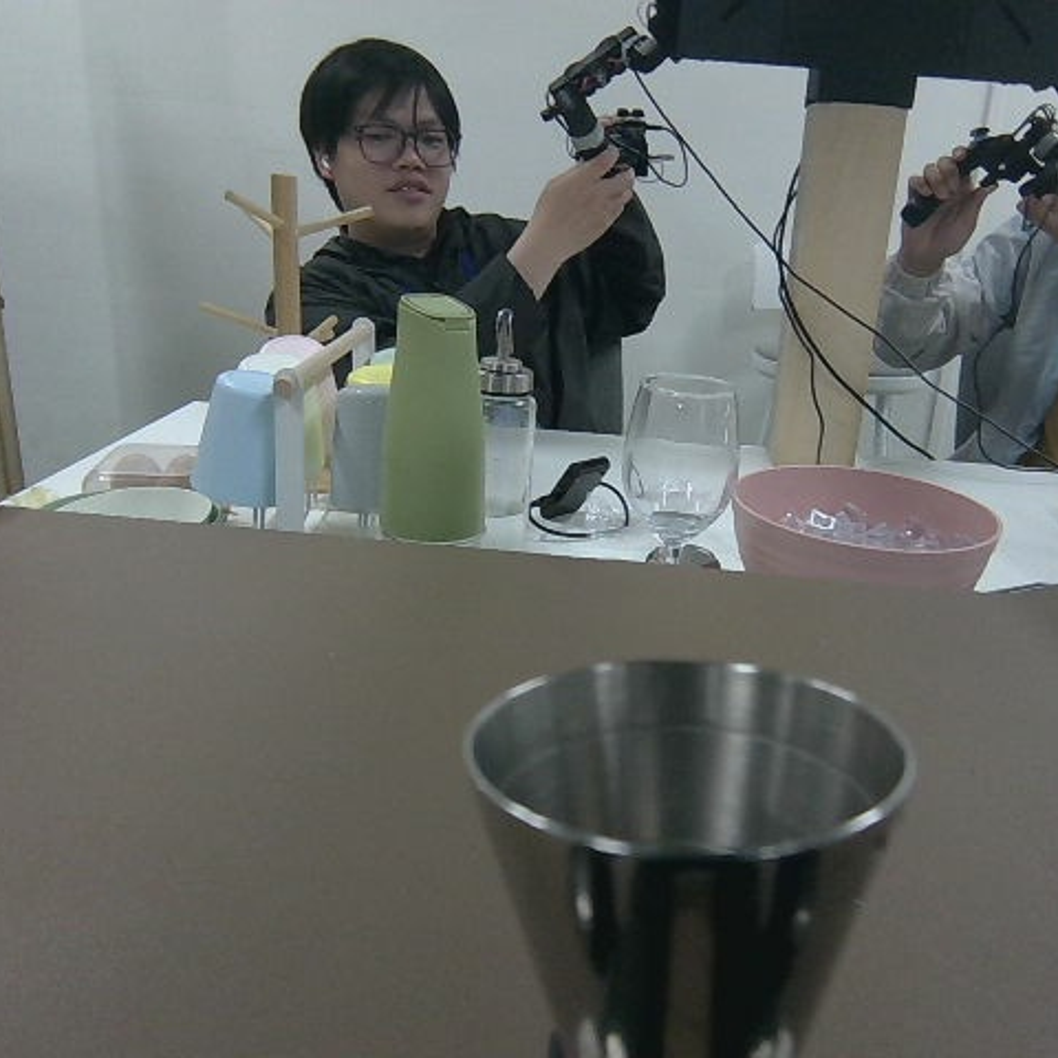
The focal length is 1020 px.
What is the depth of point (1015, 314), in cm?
148.2
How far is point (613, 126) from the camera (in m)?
1.19
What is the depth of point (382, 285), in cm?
131.3
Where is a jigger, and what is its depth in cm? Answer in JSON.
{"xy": [721, 915], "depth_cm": 13.8}
